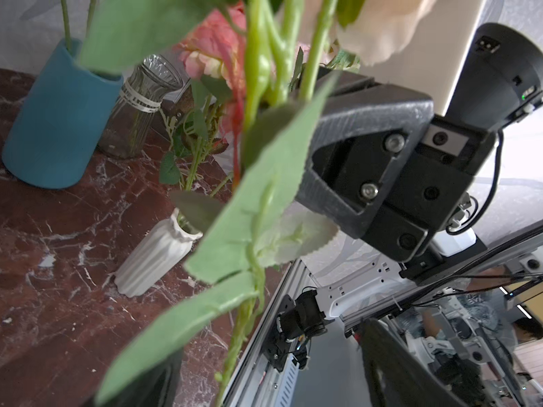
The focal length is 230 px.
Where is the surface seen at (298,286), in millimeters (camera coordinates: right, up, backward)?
(92, -267, -787)

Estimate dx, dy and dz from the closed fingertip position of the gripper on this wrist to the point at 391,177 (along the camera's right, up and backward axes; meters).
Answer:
(0.055, 0.061, -0.009)

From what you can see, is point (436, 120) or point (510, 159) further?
point (510, 159)

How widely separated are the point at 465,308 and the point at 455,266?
476 millimetres

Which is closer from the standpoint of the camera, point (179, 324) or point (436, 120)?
point (179, 324)

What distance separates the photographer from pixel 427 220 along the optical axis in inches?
4.40

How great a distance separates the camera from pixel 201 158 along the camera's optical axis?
261 mm

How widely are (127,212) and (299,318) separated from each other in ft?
1.460

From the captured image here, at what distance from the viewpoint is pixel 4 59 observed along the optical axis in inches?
17.39

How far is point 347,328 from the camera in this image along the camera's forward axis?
2.791 feet

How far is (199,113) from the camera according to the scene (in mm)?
219

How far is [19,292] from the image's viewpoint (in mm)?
293

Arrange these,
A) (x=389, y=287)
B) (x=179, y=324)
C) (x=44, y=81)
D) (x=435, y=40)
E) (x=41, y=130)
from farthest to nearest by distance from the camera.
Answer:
(x=389, y=287) > (x=41, y=130) > (x=44, y=81) > (x=435, y=40) > (x=179, y=324)

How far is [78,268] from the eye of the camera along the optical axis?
0.354 metres

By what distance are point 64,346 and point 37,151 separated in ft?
0.846

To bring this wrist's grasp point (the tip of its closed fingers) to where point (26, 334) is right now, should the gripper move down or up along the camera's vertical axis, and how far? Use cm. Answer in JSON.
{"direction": "down", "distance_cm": 10.0}

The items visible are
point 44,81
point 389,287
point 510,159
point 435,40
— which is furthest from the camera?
point 510,159

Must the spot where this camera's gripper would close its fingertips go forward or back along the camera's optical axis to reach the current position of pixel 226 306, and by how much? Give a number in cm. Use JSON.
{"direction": "back", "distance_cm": 2.1}

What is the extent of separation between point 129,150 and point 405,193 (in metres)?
0.574

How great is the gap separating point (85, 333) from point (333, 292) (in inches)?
17.43

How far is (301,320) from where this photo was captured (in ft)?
1.775

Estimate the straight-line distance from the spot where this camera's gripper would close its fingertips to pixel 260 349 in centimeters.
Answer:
50.1

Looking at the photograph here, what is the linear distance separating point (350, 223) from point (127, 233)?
0.465 meters

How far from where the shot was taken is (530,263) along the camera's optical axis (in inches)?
24.48

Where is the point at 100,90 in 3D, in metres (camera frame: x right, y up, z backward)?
(-0.229, 0.143, -0.306)

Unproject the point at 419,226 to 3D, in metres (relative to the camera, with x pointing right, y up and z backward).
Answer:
(0.073, -0.010, -0.112)

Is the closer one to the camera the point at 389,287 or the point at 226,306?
the point at 226,306
